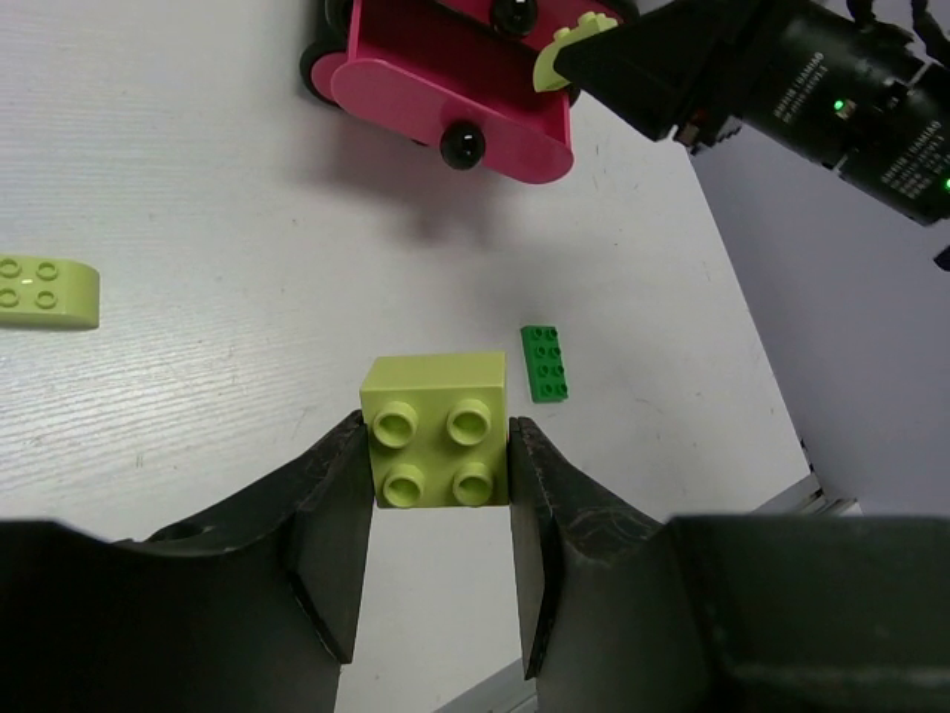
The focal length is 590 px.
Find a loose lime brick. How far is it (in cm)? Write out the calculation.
Position in the image: (46, 290)
Opposite edges: (49, 259), (49, 329)
Apparent span = 329 − 259 = 70 px
True span ≈ 3.7 cm
Depth = focal length × true span ÷ apparent span = 590 × 3.7 ÷ 70 = 31.2 cm
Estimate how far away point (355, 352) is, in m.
0.409
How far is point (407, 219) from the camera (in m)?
0.463
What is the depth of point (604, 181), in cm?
60.8
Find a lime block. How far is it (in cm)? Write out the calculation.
Position in the image: (438, 431)
Opposite edges: (431, 355), (438, 507)
Apparent span = √((438 − 431)² + (507 − 355)²) = 152 px
True span ≈ 3.5 cm
Depth = focal length × true span ÷ apparent span = 590 × 3.5 ÷ 152 = 13.6 cm
